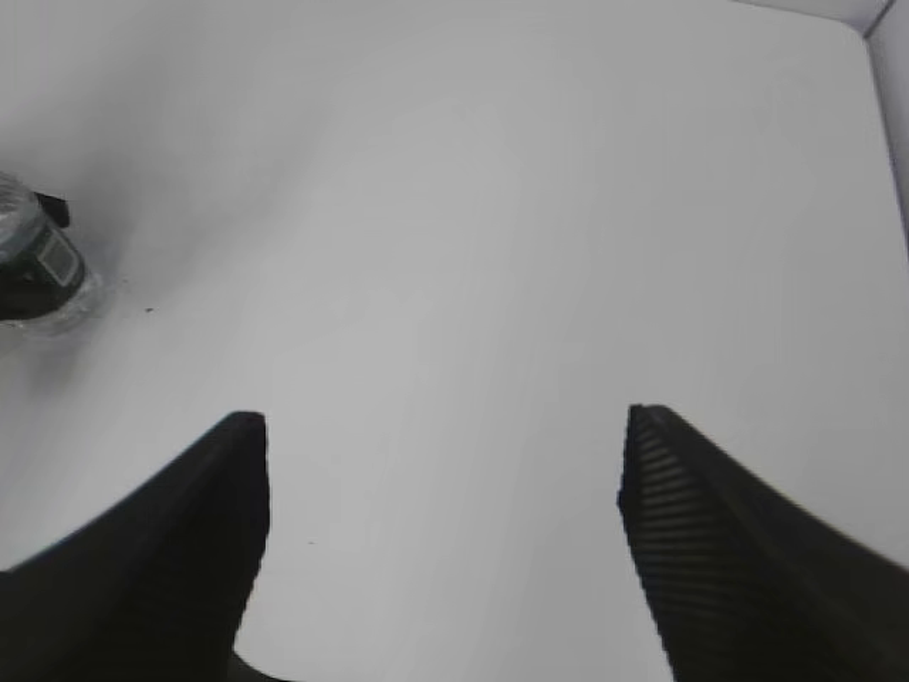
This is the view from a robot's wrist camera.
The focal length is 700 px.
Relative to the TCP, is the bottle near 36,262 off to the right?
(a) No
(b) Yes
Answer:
(a)
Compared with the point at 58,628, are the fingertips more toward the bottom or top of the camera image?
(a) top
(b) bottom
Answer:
(a)
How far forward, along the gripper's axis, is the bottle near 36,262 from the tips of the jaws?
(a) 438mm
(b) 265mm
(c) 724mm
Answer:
(b)
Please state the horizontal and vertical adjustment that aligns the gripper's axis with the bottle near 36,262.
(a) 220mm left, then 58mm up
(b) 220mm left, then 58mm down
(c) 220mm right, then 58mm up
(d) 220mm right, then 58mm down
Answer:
(b)
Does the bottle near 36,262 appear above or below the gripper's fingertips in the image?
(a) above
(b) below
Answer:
(a)
